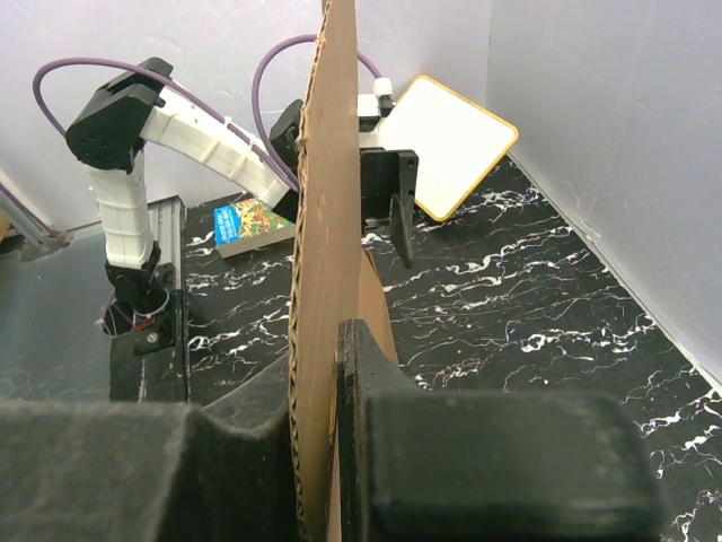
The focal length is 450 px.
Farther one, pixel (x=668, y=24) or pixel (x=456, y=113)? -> Pixel (x=456, y=113), by depth.
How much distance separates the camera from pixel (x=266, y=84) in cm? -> About 87.2 cm.
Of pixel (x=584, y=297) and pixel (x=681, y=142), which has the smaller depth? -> Looks like pixel (x=681, y=142).
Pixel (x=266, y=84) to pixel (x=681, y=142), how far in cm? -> roughly 70.5 cm
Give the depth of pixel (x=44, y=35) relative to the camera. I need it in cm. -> 72.1 cm, roughly.
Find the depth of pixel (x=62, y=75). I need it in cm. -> Around 77.2 cm.
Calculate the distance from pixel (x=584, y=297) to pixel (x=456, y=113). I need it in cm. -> Around 41.6 cm.
